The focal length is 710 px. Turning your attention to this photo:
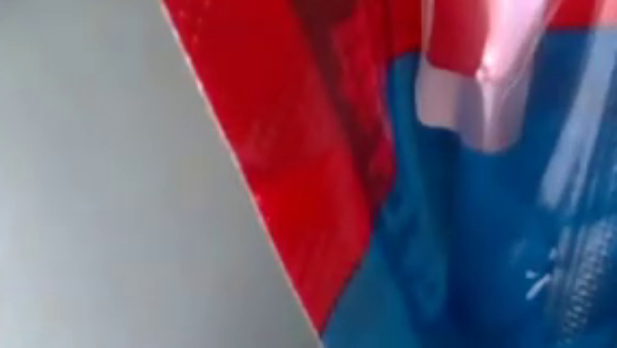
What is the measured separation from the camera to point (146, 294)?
1360 millimetres

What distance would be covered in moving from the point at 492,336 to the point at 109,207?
1.491 metres

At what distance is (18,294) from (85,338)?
0.200 meters

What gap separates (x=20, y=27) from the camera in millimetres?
1865

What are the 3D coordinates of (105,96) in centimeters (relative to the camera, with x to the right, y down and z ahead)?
(-44.5, -16.7, 165.0)

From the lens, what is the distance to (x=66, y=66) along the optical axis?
5.711 ft

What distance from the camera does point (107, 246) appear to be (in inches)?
56.87

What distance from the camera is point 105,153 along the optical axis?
1.568m

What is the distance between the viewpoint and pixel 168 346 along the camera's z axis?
1.290 m

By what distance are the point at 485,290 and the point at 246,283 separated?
4.135ft

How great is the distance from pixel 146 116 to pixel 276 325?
0.591 metres

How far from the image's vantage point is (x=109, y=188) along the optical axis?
1518 mm

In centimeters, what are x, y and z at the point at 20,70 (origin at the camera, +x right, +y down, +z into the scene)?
(-67.4, -23.9, 178.2)

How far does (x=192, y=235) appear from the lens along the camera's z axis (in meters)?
1.389

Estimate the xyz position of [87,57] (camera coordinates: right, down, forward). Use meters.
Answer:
(-0.504, -0.265, 1.732)

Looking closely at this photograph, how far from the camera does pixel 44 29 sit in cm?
183.2

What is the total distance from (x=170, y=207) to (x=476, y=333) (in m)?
1.410

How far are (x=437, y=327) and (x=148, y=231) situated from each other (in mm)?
1408
